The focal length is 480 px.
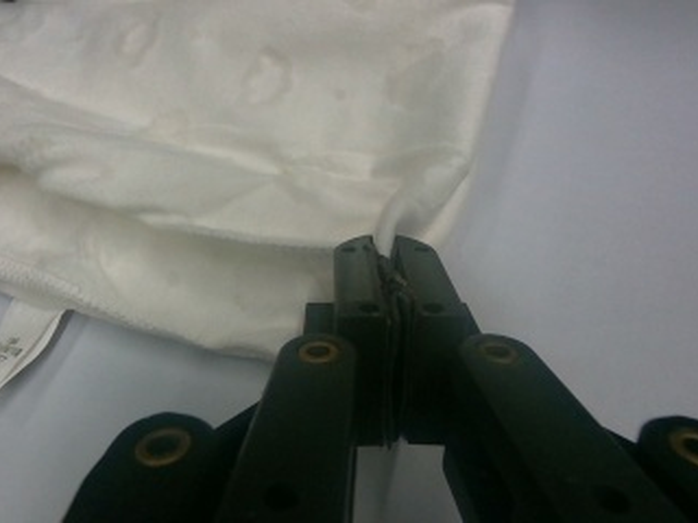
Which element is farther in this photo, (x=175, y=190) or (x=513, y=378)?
(x=175, y=190)

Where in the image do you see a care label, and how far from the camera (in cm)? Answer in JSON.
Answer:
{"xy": [5, 354], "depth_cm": 11.7}

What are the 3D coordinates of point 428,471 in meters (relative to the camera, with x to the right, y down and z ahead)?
(0.016, 0.042, 0.094)

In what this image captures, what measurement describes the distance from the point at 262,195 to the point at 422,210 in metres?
0.03

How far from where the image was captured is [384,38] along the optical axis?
107 mm

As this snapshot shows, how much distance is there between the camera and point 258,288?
0.314 feet

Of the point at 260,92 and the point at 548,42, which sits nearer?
the point at 260,92

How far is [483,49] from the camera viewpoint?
0.10 meters

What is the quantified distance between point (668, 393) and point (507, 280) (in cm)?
4.1

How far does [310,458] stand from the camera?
5.5cm

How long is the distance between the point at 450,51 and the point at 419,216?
3.6cm

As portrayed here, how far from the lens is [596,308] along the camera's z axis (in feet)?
0.37

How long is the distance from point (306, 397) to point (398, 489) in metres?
0.04

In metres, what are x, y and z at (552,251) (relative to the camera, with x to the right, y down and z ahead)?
(0.051, -0.002, 0.119)

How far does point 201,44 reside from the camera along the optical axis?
117 millimetres

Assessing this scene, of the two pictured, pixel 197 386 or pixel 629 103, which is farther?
pixel 629 103

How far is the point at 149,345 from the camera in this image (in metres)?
0.11

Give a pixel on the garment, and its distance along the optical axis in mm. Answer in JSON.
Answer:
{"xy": [201, 131], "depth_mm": 109}

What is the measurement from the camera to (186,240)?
99mm
